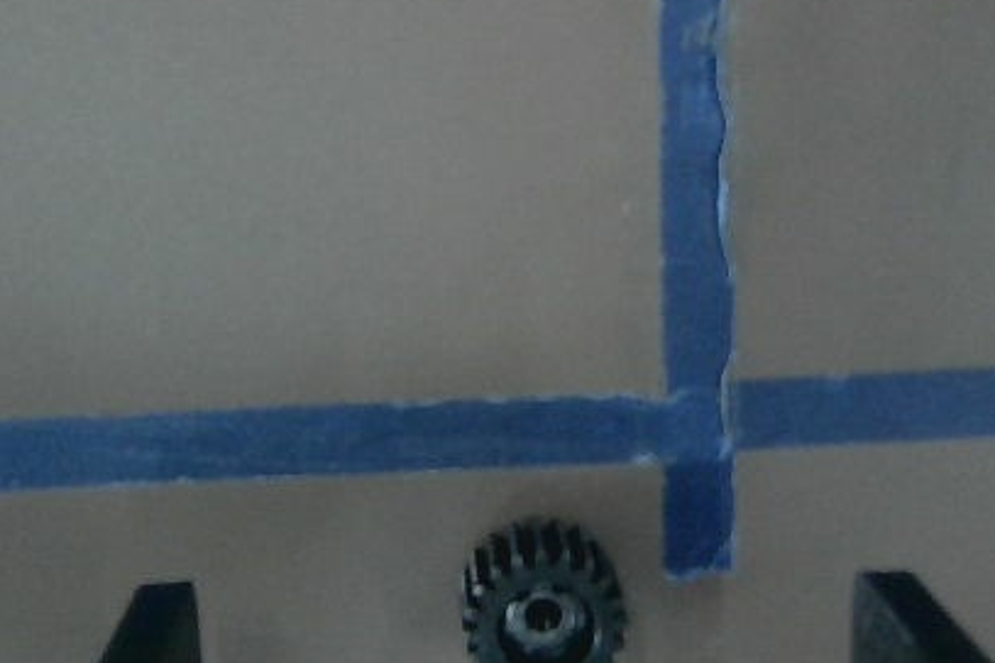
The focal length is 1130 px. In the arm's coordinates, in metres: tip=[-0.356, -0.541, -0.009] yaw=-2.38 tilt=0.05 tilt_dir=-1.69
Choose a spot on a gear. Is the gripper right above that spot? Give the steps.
Gear: at (546, 615)
Going straight down, the gripper lands at: (517, 609)
Error right in the picture ≈ 0.004 m
Error up in the picture ≈ 0.001 m
Picture right, in the arm's axes = (cos(yaw), sin(yaw)) = (cos(-2.38), sin(-2.38)) = (-0.724, -0.690)
Picture up, in the arm's axes = (-sin(yaw), cos(yaw)) = (0.690, -0.724)
Move = error right · picture right + error up · picture up = 0.004 · (-0.724, -0.690) + 0.001 · (0.690, -0.724) = (-0.002, -0.003) m
Target = tip + move = (-0.356, -0.541) + (-0.002, -0.003) = (-0.358, -0.544) m
Distance to move = √((-0.002)² + (-0.003)²) = 0.004 m
Lined up (within 0.02 m)? 0.004 < 0.02, so yes
